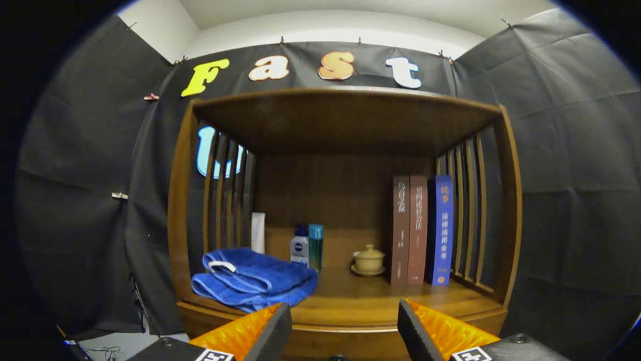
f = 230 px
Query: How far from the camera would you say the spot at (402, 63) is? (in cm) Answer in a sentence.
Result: The picture puts the spot at (402, 63) at a depth of 115.3 centimeters.
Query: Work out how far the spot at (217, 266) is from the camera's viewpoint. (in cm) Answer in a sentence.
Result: The depth of the spot at (217, 266) is 33.3 centimeters.
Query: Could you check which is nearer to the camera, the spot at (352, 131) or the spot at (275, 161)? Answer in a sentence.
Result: Of the spot at (352, 131) and the spot at (275, 161), nearest the camera position is the spot at (352, 131).
